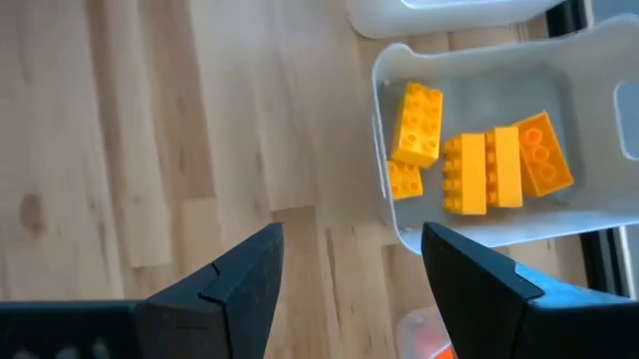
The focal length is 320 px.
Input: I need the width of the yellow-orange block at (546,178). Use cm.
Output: 3.4
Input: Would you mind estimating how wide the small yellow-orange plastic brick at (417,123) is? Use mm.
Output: 34
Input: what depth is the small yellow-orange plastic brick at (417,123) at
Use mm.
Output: 247
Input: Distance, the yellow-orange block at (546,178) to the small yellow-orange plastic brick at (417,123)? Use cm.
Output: 12.4
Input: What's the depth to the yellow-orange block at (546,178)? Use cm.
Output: 26.9
